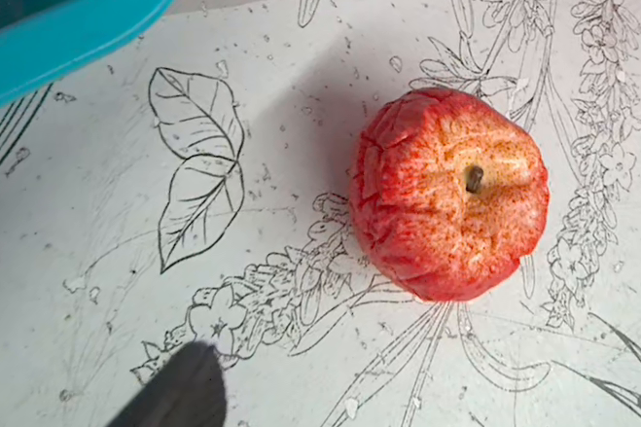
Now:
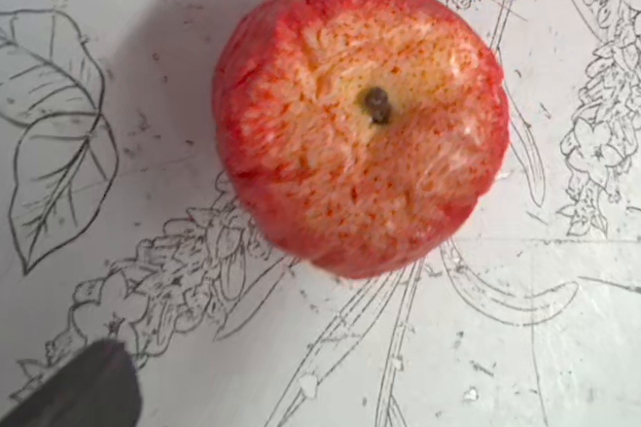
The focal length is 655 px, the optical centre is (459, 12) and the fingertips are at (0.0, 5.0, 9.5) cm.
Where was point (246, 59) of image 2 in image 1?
[400, 131]
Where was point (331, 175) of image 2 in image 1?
[447, 215]
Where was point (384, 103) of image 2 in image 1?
[476, 179]
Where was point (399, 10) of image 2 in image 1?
[497, 119]
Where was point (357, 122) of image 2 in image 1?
[462, 187]
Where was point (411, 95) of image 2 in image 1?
[497, 176]
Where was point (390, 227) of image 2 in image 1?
[480, 257]
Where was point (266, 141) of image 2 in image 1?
[412, 184]
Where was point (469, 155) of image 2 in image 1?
[530, 221]
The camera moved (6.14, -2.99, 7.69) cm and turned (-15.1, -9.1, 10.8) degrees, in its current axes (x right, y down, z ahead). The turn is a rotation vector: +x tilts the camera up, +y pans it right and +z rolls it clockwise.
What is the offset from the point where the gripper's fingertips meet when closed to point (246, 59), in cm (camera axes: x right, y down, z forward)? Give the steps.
In image 1: (400, 131)
Lens distortion: small
Without the rotation = (400, 131) rotated by (15.1, 9.1, -10.8) degrees = (511, -43)
Shift in x = 511 - 246 = 265 px
Pixels from centre = 511 - 459 = 52 px
Depth = (focal length * move right - pixels from centre * move ahead) / shift = (655 * 6.14 - 52 * 7.69) / 265 = (4021.7 - 399.88) / 265 = 3621.82 / 265 = 13.7 cm
Right of the camera = (x - centre x) * depth / focal length = (246 - 459) * 13.7 / 655 = -4.5 cm
Down from the camera = (y - centre y) * depth / focal length = (59 - 12) * 13.7 / 655 = 1.0 cm
From the fingertips = (right, down, depth) - fingertips = (-4.5, 1.0, 13.7) - (0.0, 5.0, 9.5) = (-4.5, -4.0, 4.2) cm
Between the fingers? no
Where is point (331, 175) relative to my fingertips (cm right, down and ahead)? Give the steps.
In image 1: (447, 215)
Lens distortion: small
Without the rotation = (447, 215) rotated by (15.1, 9.1, -10.8) degrees = (571, 27)
Shift in x = 571 - 331 = 240 px
Pixels from centre = 571 - 459 = 112 px
Depth = (focal length * move right - pixels from centre * move ahead) / shift = (655 * 6.14 - 112 * 7.69) / 240 = (4021.7 - 861.28) / 240 = 3160.42 / 240 = 13.2 cm
Right of the camera ~ -2.6 cm
Down from the camera ~ 3.1 cm
From the fingertips = (right, down, depth) - fingertips = (-2.6, 3.1, 13.2) - (0.0, 5.0, 9.5) = (-2.6, -1.9, 3.7) cm
Between the fingers? no
